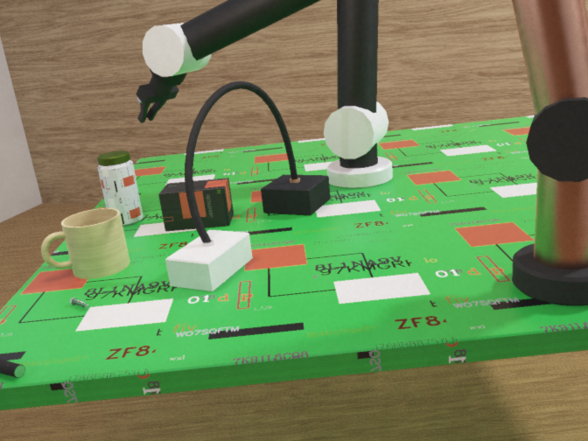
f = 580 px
[INFO] distance from camera to pixel (182, 339): 65.5 cm.
[INFO] depth reading for the mug seen at (91, 244): 82.7 cm.
[INFO] closest between pixel (219, 396) and the box seen at (207, 200): The box seen at (207, 200).
[INFO] straight-line distance the jar seen at (120, 185) to the box seen at (207, 200): 17.1 cm.
[INFO] further back: the battery seen at (4, 367) or the jar seen at (120, 185): The jar.
